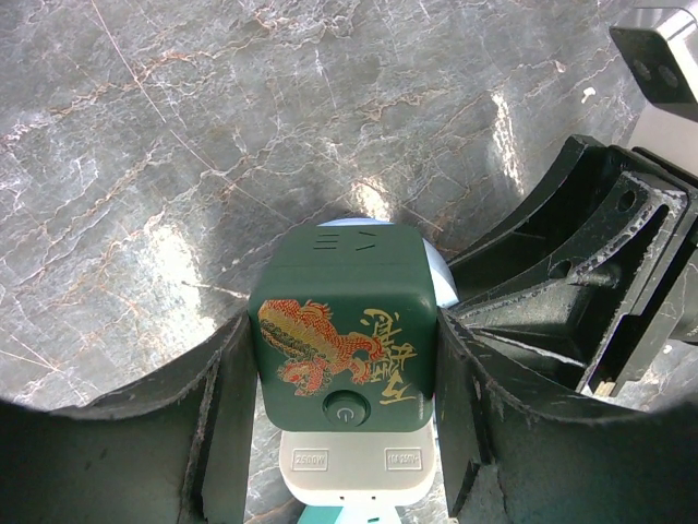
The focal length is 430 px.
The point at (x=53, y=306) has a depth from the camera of 20 centimetres.
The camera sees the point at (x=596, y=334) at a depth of 17 centimetres.
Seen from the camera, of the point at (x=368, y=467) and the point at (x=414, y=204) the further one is the point at (x=414, y=204).
